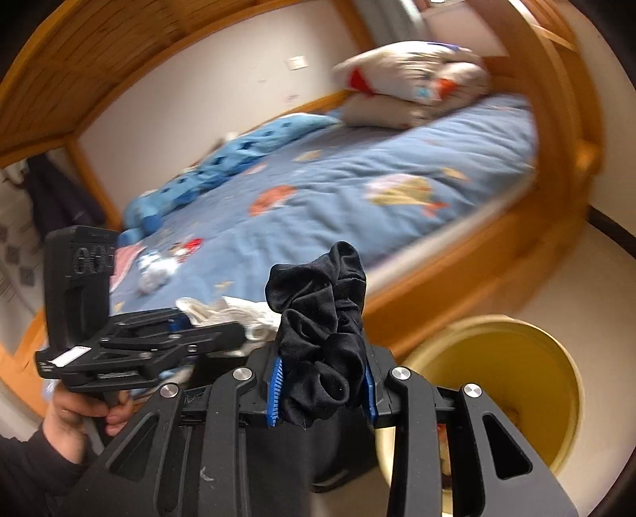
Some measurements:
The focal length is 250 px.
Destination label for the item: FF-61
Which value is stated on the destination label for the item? FF-61
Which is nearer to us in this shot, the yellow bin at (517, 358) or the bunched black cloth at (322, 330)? bunched black cloth
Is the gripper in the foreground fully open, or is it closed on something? Closed on something
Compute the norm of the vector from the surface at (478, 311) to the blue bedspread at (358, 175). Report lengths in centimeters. 36.3
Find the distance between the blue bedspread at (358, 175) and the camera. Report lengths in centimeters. 48.2
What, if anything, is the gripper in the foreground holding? A bunched black fabric item
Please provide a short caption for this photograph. Gripper at work beside a bed
